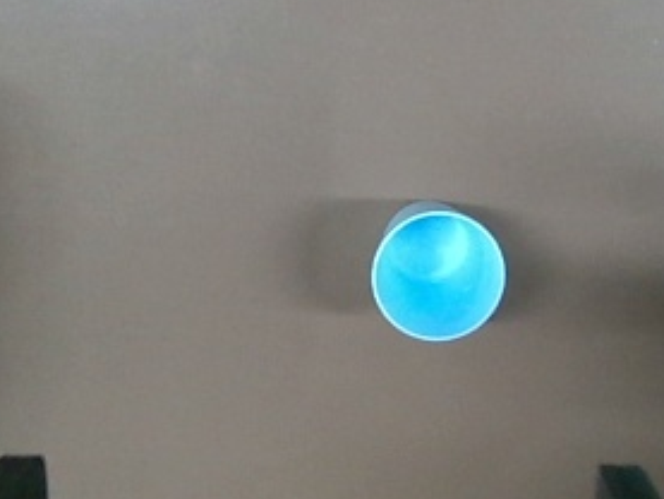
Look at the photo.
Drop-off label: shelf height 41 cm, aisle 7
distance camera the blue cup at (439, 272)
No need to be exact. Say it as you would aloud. twenty-four inches
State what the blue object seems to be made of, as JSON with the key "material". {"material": "plastic"}
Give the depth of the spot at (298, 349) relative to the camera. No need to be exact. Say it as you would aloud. twenty-five inches
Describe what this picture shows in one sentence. A blue cup with a pale rim stands on a plain grey-brown surface, seen from above, with dark gripper tips at the bottom corners.
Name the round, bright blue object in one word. Cup
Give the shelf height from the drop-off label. The shelf height is 41 cm.
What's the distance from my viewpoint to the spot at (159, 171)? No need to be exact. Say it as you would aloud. twenty-four inches
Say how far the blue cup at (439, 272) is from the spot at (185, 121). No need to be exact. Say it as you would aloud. eight inches
